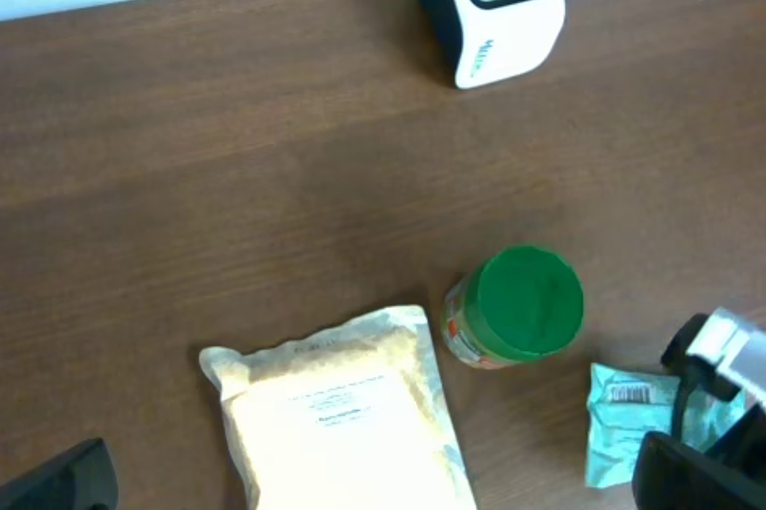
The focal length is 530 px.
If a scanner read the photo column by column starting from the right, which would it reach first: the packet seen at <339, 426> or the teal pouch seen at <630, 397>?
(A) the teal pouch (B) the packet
A
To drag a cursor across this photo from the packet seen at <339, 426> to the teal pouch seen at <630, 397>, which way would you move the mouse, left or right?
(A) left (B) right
B
